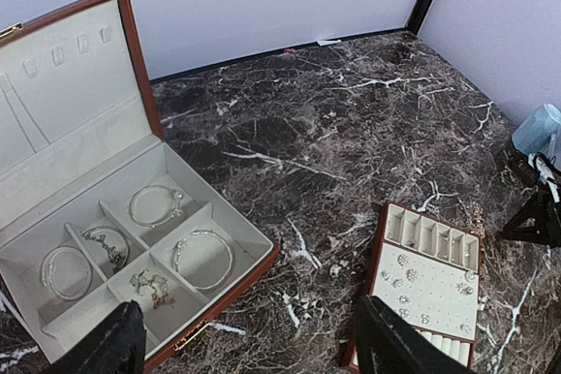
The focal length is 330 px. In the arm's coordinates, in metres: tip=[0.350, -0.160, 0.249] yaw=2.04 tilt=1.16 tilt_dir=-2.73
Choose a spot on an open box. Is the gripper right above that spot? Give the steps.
Open box: pixel (47, 103)
Going straight down, the gripper lands at: (216, 367)
Error right in the picture ≈ -0.171 m
Error up in the picture ≈ 0.183 m
Picture right, in the arm's axes = (cos(yaw), sin(yaw)) = (cos(2.04), sin(2.04)) = (-0.452, 0.892)
Picture up, in the arm's axes = (-sin(yaw), cos(yaw)) = (-0.892, -0.452)
Move = error right × picture right + error up × picture up = -0.171 × (-0.452, 0.892) + 0.183 × (-0.892, -0.452) = (-0.086, -0.235) m
Target = tip + move = (0.350, -0.160) + (-0.086, -0.235) = (0.264, -0.395) m
Length of the move = √((-0.086)² + (-0.235)²) = 0.250 m
Lined up (within 0.02 m)? 0.250 ≥ 0.02, so no
